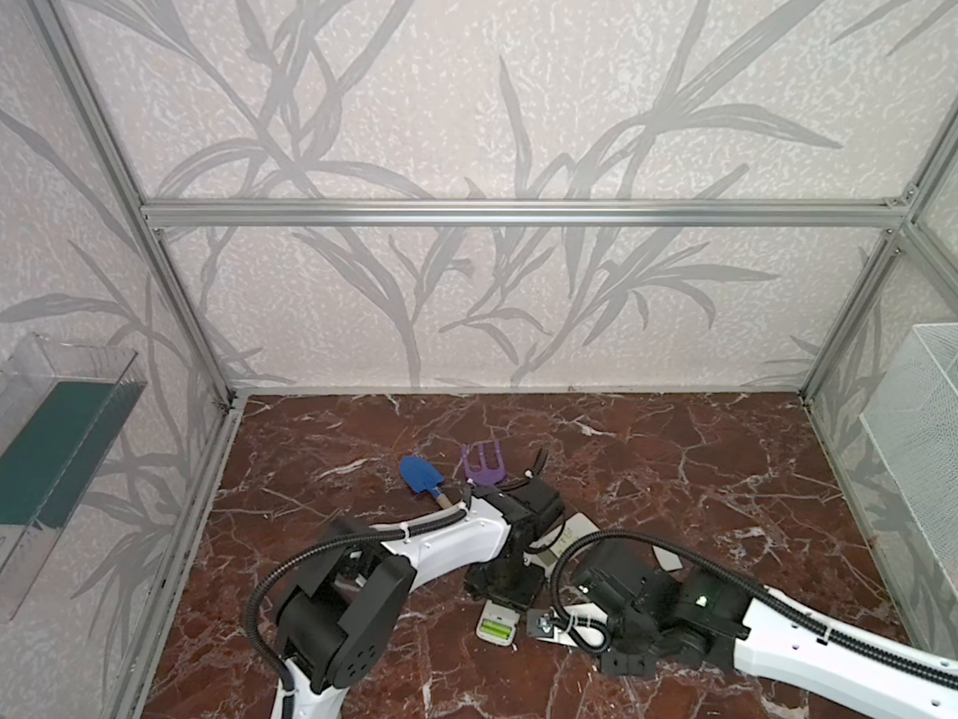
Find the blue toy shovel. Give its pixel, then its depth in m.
(421, 476), 1.111 m
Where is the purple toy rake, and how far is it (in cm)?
(484, 475), 111.8 cm
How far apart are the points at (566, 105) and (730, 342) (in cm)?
57.4
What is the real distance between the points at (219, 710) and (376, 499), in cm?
39.9
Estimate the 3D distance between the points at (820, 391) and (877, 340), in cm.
17.3
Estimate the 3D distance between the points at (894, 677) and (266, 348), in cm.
111.6
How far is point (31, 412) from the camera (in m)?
0.77
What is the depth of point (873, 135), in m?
0.90
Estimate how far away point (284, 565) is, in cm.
49.8
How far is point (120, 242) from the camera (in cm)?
95.2
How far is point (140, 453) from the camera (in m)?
1.01
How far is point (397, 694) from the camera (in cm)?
87.2
